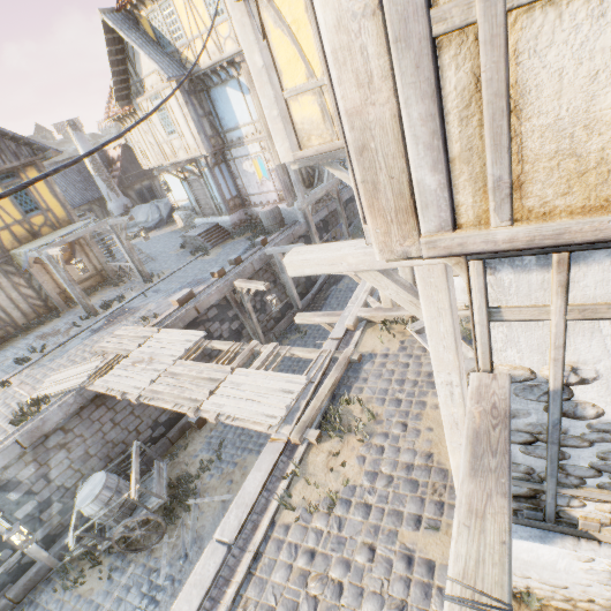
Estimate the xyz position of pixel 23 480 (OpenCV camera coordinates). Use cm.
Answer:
(-717, 449, 975)

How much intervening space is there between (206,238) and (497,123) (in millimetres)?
18729

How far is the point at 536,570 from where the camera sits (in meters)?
3.26

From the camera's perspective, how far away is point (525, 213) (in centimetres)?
175

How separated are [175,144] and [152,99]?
6.57ft

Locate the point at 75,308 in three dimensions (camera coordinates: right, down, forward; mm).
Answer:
(-10379, 181, 17465)

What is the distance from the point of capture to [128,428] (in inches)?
457

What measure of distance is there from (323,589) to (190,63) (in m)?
18.4

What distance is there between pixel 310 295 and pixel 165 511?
1054 cm

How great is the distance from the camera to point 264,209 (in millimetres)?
17742

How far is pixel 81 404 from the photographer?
1062 cm

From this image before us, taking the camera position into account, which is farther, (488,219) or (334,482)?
(334,482)

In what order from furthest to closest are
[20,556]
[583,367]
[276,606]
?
[20,556] → [276,606] → [583,367]

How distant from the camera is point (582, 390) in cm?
235

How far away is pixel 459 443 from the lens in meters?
3.94

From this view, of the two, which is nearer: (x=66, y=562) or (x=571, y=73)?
(x=571, y=73)

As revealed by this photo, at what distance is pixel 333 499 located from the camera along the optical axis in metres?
5.22

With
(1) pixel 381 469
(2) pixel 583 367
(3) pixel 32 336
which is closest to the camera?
(2) pixel 583 367

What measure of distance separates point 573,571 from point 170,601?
27.8 feet

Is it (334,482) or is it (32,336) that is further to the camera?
(32,336)

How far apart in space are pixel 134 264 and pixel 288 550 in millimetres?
15291

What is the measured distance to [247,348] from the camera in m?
9.27

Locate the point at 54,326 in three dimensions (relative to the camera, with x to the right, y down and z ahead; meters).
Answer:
(-10.44, 0.94, 16.14)
